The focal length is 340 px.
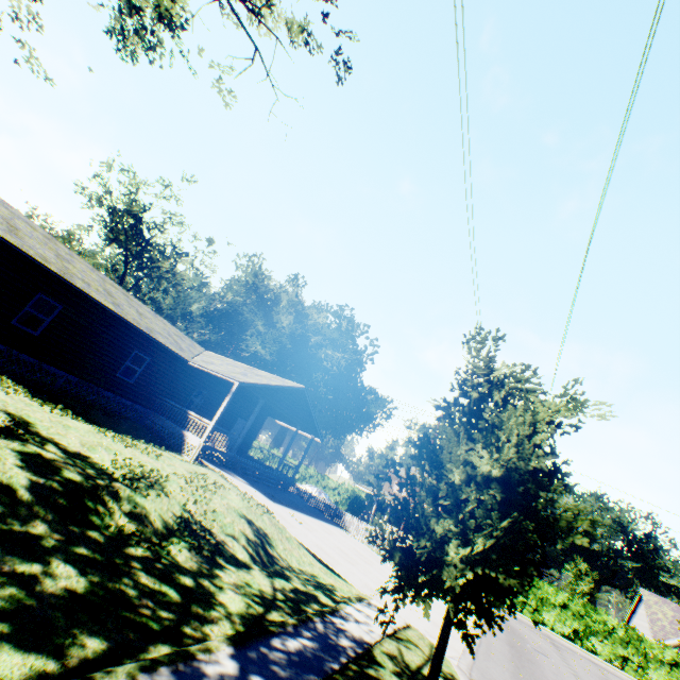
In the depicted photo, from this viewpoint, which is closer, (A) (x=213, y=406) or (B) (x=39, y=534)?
(B) (x=39, y=534)

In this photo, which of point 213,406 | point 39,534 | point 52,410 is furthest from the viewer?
point 213,406

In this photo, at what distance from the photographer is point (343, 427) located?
77625 millimetres

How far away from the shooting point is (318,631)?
23.2 feet

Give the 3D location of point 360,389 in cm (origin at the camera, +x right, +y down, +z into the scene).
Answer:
(452, 1077, 7412)

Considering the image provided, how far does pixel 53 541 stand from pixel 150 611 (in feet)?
6.27

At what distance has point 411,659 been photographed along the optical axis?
8.10 meters

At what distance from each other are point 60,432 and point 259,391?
11.3 meters

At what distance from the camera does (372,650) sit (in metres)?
7.47

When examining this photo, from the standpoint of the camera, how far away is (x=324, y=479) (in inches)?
1708

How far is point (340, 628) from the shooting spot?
25.6ft

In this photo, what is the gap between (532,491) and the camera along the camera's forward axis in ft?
16.9

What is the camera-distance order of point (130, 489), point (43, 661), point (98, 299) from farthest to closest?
point (98, 299), point (130, 489), point (43, 661)

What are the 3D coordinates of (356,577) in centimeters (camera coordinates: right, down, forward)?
(64, 924, 1323)

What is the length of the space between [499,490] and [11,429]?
1010cm

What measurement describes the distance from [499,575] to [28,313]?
94.7 feet

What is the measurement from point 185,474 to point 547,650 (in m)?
22.9

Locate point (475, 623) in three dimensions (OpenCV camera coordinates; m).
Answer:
(1.96, 4.10, 4.92)

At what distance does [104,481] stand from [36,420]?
127 inches

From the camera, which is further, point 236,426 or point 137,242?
point 137,242

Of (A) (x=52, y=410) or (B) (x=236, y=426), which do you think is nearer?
(A) (x=52, y=410)

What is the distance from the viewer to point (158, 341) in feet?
59.5

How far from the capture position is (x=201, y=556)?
7.74m
